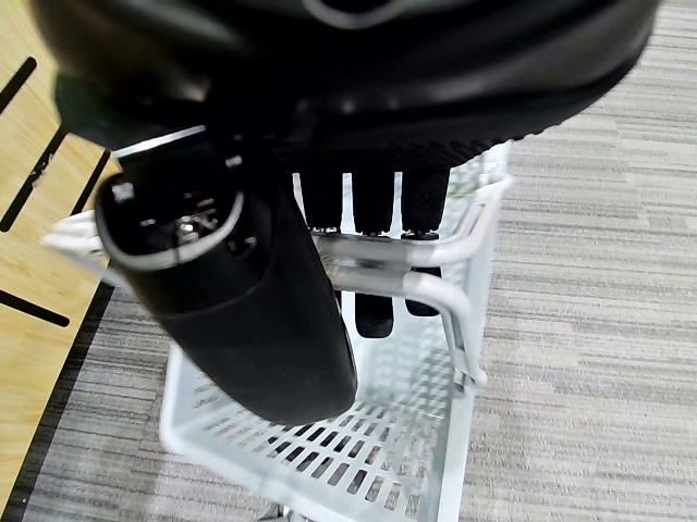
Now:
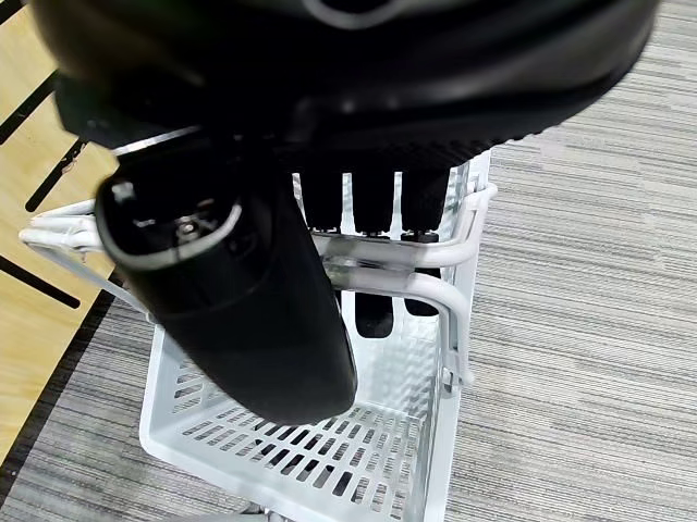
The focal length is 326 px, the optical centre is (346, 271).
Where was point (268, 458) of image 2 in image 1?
[283, 455]
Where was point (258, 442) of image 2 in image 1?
[273, 439]
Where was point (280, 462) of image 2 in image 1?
[295, 459]
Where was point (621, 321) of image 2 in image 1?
[612, 282]
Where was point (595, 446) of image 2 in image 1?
[598, 405]
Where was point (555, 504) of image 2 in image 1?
[566, 465]
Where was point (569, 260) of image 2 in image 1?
[557, 227]
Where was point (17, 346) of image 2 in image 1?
[10, 372]
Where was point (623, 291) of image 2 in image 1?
[612, 253]
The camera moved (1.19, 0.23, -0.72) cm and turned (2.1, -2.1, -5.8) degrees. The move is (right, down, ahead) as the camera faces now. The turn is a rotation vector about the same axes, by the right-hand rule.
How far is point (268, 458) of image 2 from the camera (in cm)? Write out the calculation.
Same point in image 1: (283, 455)
Lens distortion: small
With the camera's turn undone = (283, 455) rotated by (-2.1, 2.1, 5.8) degrees = (275, 463)
Parallax in x = 275 − 268 = 7 px, too small to triangulate
Depth ≈ 29.7 cm
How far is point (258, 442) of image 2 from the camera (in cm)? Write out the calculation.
Same point in image 1: (273, 439)
Lens distortion: small
With the camera's turn undone = (273, 439) rotated by (-2.1, 2.1, 5.8) degrees = (267, 445)
Parallax in x = 267 − 258 = 9 px, too small to triangulate
Depth ≈ 31.7 cm
